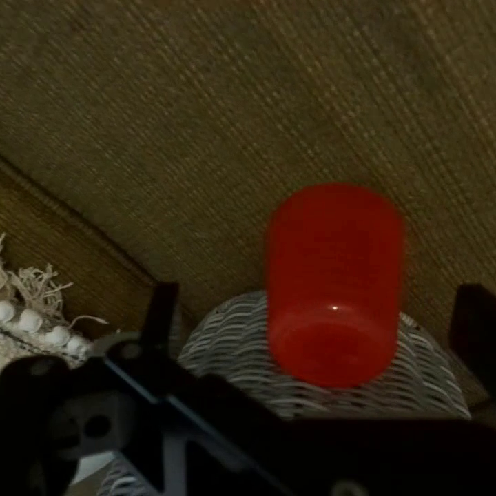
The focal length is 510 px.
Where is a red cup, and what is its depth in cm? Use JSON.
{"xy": [335, 233], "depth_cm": 24.5}
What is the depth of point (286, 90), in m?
0.236
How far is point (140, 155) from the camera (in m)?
0.278
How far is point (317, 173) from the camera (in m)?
0.262
